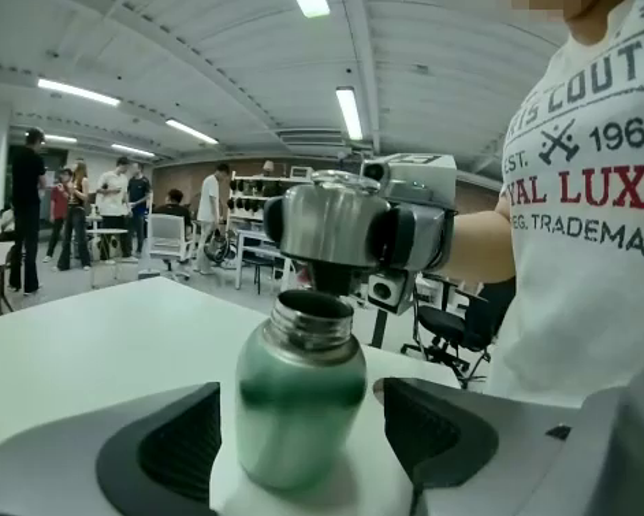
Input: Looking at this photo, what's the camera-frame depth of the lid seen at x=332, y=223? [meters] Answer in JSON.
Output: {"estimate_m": 0.073}
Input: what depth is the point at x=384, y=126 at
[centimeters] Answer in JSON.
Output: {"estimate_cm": 319.3}
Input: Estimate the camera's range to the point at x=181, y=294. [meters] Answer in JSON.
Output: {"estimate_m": 0.329}
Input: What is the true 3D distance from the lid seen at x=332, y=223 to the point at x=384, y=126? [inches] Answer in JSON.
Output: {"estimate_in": 156.2}
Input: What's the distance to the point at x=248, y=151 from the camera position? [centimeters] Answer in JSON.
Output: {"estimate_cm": 446.4}
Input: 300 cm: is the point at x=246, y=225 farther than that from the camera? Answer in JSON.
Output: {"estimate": true}
